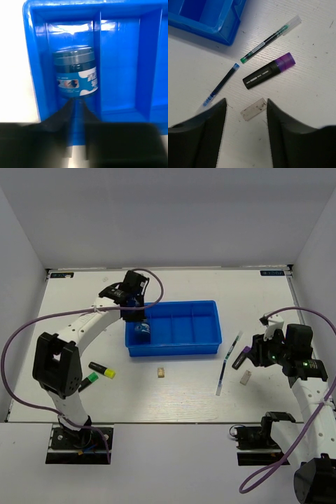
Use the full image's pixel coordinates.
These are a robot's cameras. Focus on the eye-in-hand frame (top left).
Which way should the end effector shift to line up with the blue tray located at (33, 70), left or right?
left

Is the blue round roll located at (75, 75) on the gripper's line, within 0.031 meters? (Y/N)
Y

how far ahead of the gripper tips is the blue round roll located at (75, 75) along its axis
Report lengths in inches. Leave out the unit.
2.0

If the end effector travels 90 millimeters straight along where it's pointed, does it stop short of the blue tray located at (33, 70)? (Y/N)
N

